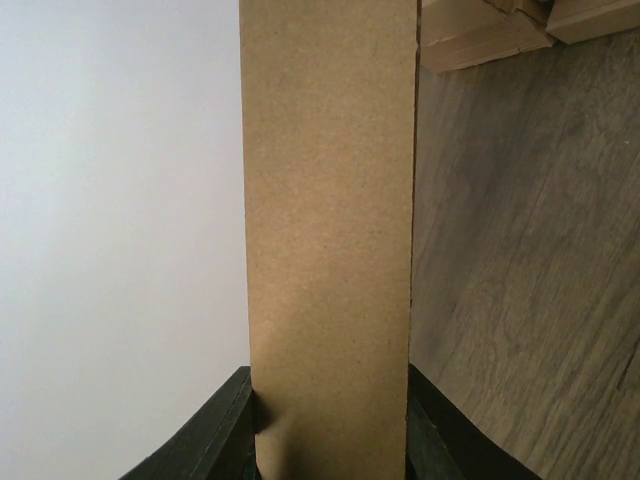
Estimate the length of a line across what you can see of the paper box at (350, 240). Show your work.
True size ≈ 3.0 cm
Endpoints: (246, 240), (411, 240)
Apparent size = 411 − 246 = 165 px
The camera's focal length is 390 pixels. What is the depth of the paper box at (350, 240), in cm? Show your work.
Depth = focal length × true size / apparent size = 390 × 3.0 / 165 = 7.1 cm
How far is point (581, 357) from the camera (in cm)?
26.8
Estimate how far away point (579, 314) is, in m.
0.28
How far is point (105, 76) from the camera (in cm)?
47.0
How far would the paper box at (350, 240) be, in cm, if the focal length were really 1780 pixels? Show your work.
Depth = focal length × true size / apparent size = 1780 × 3.0 / 165 = 32.4 cm
